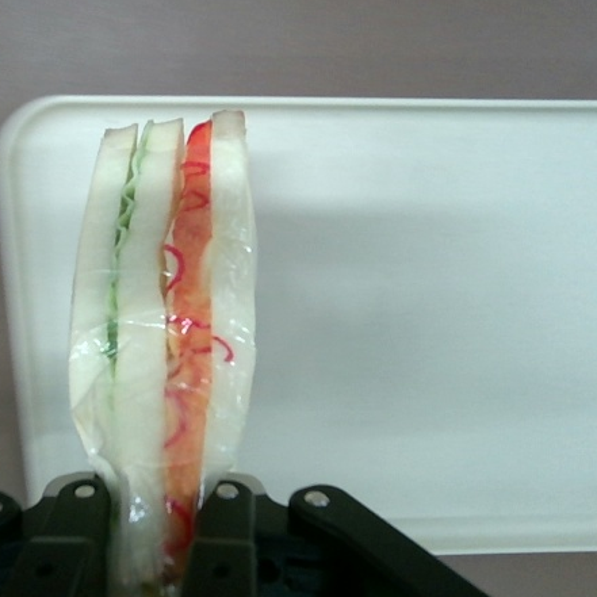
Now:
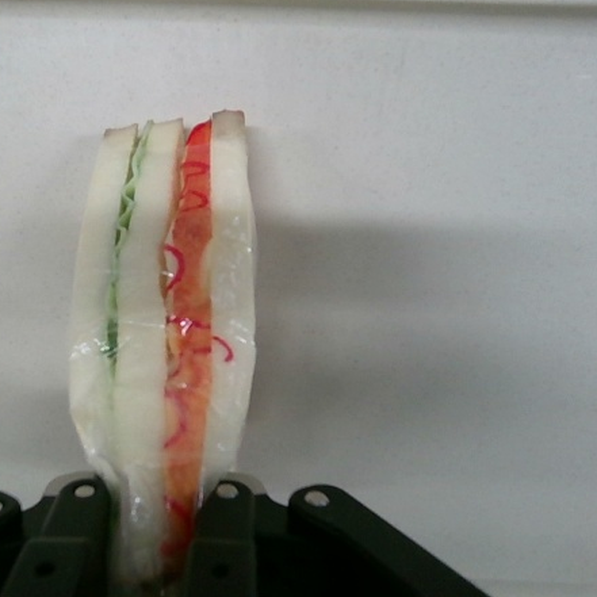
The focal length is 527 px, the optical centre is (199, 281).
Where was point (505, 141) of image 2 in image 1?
[540, 198]
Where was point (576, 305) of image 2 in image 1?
[589, 311]
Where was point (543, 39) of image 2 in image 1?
[568, 127]
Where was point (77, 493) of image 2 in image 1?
on the gripper
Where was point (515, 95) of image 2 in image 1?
[548, 166]
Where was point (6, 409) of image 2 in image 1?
hidden
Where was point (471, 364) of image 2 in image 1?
[514, 357]
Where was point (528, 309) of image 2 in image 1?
[555, 315]
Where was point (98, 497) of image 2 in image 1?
on the gripper
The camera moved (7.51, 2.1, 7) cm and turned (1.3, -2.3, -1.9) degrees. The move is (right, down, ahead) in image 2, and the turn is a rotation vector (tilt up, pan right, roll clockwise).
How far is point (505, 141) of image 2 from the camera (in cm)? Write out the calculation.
Match in image 1: (540, 198)
Lens distortion: small
With the camera's turn undone = (540, 198) rotated by (-1.3, 2.3, 1.9) degrees = (572, 220)
Parallax in y = 220 - 141 = 79 px
Pixels from centre = 220 - 281 = -61 px
Depth = (focal length * move down - pixels from centre * move ahead) / parallax = (527 * 2.1 - (-61) * 7) / 79 = (1106.7 - (-427)) / 79 = 1533.7 / 79 = 19.4 cm
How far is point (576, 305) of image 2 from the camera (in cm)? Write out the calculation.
Match in image 1: (589, 311)
Lens distortion: small
With the camera's turn undone = (589, 311) rotated by (-1.3, 2.3, 1.9) degrees = (622, 338)
Parallax in x = 622 - 576 = 46 px
Pixels from centre = 622 - 199 = 423 px
Depth = (focal length * move right - pixels from centre * move ahead) / parallax = (527 * 7.51 - 423 * 7) / 46 = (3957.77 - 2961) / 46 = 996.77 / 46 = 21.7 cm
